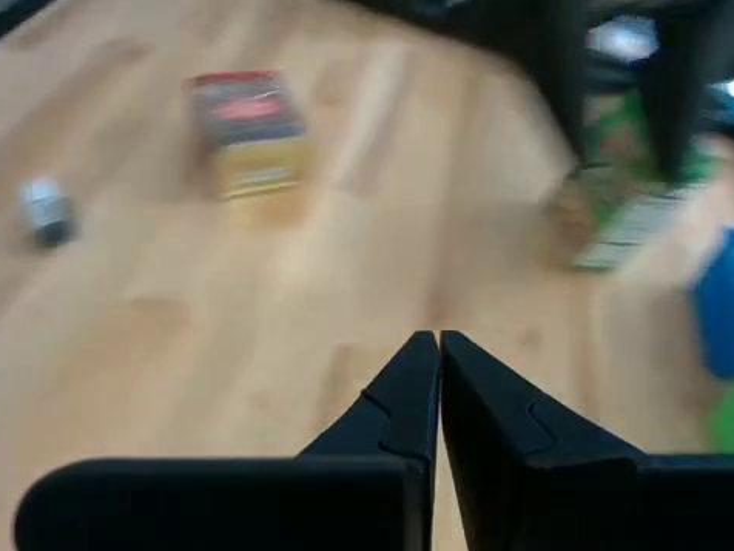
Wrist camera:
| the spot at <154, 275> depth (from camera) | 313 mm |
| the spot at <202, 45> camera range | 456 mm |
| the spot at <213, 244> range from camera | 335 mm |
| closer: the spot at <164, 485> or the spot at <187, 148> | the spot at <164, 485> |
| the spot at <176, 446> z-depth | 260 mm |
